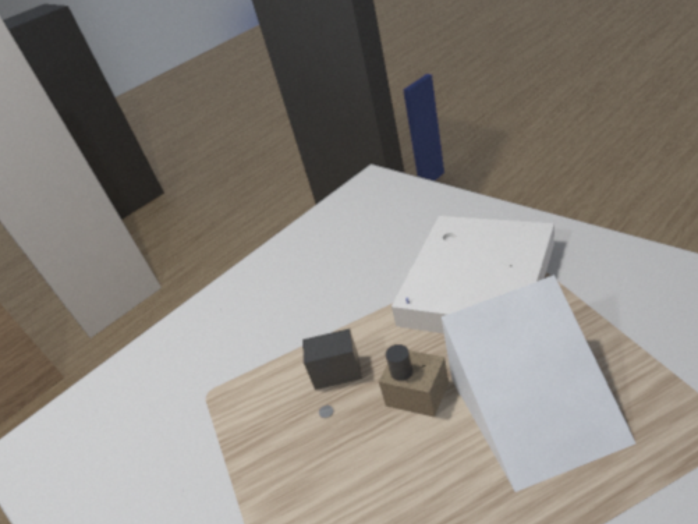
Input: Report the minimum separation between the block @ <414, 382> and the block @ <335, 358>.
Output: 4.4 centimeters.
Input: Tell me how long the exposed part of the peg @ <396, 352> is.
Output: 3.2 centimeters.
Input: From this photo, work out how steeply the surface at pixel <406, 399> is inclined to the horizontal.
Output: 90°.
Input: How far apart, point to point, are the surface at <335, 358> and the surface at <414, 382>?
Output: 10.5 centimeters.
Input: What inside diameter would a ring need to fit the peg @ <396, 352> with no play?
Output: 2.6 centimeters.
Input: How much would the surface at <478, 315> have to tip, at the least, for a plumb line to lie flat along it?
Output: 57°.
